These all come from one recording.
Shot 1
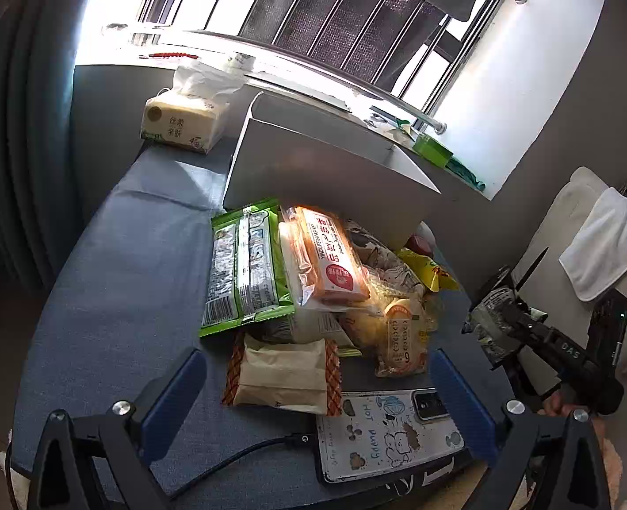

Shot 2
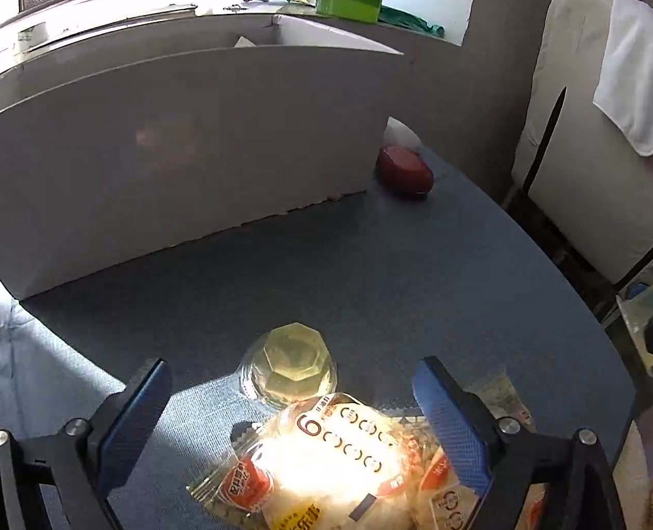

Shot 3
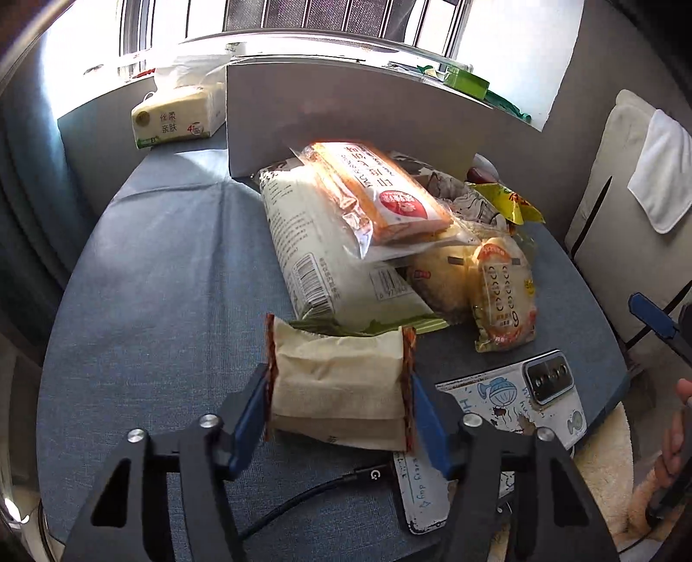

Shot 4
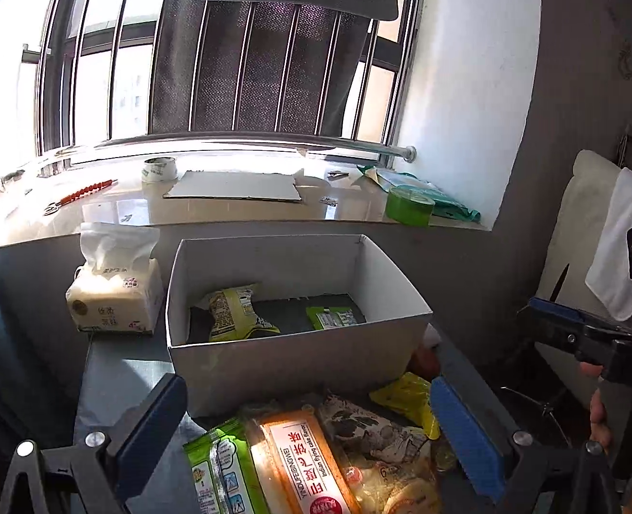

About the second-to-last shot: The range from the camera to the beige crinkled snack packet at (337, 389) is 4.1 inches.
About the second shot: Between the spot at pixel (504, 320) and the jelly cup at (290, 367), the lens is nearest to the jelly cup at (290, 367).
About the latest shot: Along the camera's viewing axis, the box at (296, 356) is 10.7 inches out.
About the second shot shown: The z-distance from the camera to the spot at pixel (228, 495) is 3.8 inches.
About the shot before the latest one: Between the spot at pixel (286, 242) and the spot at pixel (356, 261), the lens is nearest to the spot at pixel (356, 261).
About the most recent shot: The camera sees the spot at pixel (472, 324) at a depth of 34.5 inches.
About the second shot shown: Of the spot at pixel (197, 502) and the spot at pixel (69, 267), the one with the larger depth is the spot at pixel (69, 267).
